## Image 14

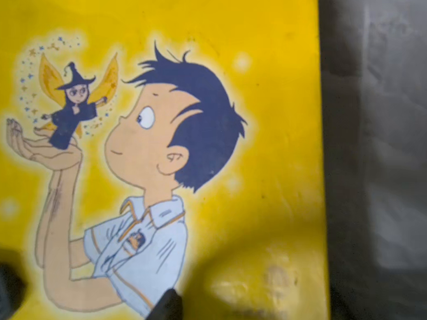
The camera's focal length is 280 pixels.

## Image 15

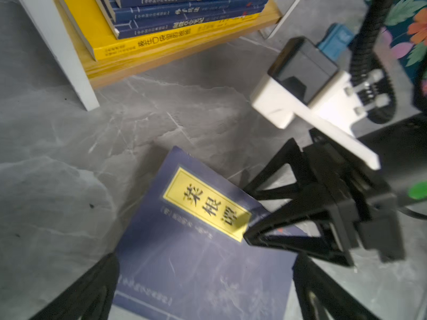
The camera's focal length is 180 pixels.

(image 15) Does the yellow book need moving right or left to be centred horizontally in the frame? Right.
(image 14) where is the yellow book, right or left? Left.
